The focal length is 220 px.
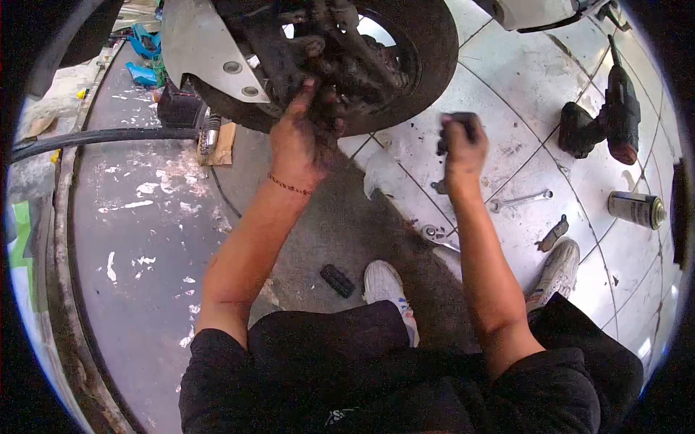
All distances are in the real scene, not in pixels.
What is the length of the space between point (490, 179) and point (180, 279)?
35.98 inches

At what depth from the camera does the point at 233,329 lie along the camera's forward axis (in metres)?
0.21

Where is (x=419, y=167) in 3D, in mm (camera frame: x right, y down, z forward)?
(164, -110, 490)

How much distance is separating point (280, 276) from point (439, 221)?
0.57m

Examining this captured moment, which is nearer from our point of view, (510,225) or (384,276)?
(510,225)

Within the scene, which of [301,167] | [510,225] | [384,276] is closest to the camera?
[301,167]

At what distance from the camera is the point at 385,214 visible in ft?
1.78

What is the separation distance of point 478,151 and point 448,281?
35.1cm

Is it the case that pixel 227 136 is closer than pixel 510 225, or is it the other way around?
pixel 510 225

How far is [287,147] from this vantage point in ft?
0.73

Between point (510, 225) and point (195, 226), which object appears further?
point (195, 226)

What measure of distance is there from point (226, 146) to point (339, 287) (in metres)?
0.70

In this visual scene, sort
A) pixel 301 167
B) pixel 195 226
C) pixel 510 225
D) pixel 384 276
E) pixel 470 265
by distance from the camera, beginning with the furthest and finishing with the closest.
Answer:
pixel 195 226 > pixel 384 276 > pixel 510 225 > pixel 470 265 > pixel 301 167

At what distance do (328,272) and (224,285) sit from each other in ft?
1.38

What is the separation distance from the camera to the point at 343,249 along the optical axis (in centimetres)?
61.2

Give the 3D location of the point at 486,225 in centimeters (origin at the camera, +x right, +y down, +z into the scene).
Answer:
(19.3, 1.5, 26.9)

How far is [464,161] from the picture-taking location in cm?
24.9

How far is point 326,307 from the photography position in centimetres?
65.9

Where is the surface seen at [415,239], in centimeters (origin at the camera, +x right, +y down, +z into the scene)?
(16.0, 6.0, 51.2)

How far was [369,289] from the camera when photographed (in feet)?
1.79

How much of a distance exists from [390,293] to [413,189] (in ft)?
0.84

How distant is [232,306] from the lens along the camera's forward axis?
0.769 feet

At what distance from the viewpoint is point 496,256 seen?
263 mm
